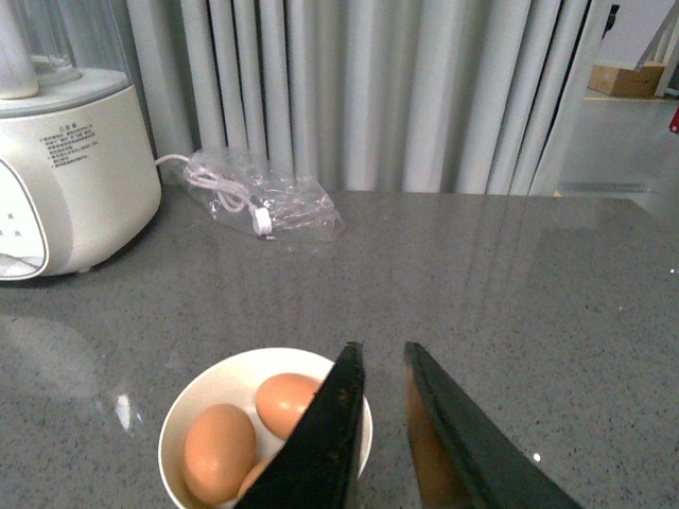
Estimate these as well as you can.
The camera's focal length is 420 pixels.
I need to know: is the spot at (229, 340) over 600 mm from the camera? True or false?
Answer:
false
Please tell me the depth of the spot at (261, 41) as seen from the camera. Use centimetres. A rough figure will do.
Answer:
54 cm
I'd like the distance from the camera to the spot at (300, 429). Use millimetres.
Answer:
70 mm
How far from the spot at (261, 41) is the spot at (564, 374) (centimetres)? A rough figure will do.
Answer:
51 cm
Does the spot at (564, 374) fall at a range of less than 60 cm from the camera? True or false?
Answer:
true
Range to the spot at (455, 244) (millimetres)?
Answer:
514 mm
